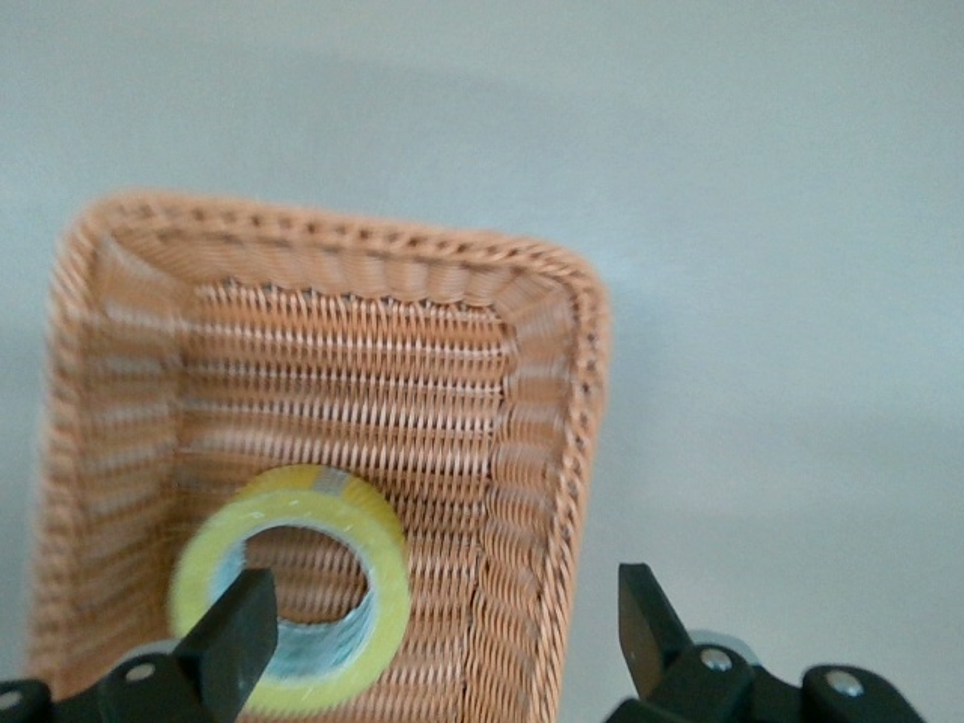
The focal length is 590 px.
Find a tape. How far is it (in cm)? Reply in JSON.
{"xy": [323, 663], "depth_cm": 29.2}
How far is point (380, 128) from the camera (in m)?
0.31
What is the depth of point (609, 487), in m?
0.34
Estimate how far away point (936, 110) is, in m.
0.35
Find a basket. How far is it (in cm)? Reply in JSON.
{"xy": [235, 339], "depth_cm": 30.7}
